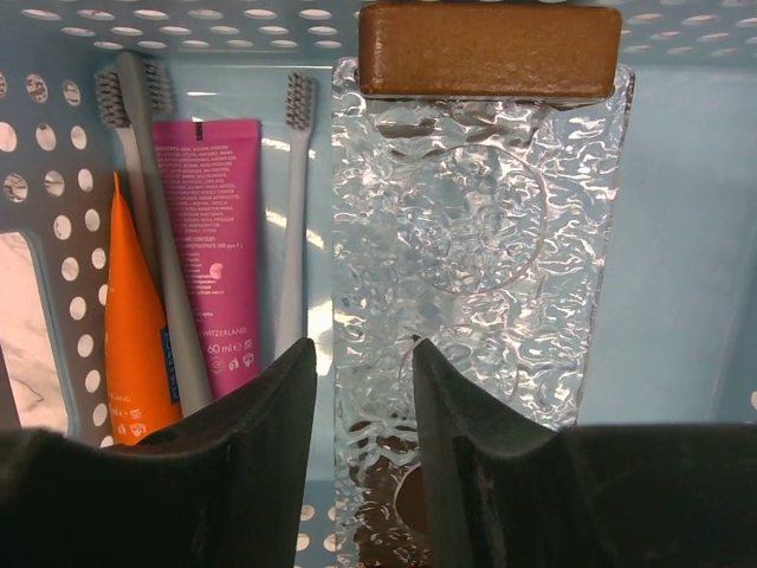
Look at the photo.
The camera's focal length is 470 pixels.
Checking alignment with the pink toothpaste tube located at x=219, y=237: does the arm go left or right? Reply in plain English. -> For the pink toothpaste tube located at x=219, y=237, it's left.
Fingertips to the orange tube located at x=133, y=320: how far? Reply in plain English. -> Estimated at 0.09 m.
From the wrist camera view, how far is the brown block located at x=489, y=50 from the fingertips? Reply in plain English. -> 0.09 m.
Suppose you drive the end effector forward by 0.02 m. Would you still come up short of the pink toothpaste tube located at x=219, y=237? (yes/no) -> Yes
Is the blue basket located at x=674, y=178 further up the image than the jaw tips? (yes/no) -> Yes.
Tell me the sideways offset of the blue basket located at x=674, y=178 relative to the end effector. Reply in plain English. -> It's 0.13 m right.
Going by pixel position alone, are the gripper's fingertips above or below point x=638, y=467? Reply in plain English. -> The gripper's fingertips appear above point x=638, y=467 in the image.
